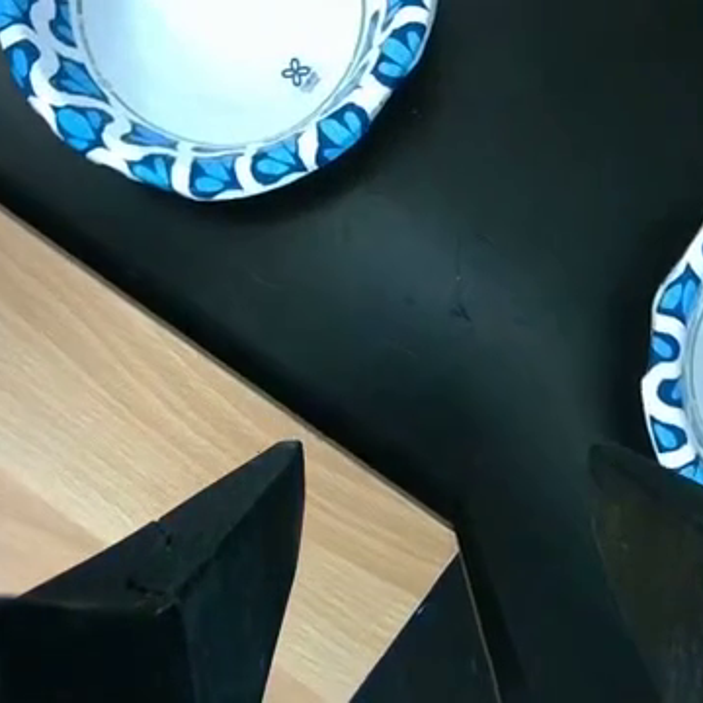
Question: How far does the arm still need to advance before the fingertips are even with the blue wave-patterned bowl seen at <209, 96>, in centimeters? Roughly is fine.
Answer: The blue wave-patterned bowl seen at <209, 96>: 21 centimeters.

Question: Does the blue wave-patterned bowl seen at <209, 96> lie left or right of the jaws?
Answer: Going by the photo, left.

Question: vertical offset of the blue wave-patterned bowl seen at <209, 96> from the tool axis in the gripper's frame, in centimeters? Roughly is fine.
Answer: Move 7 centimeters up.

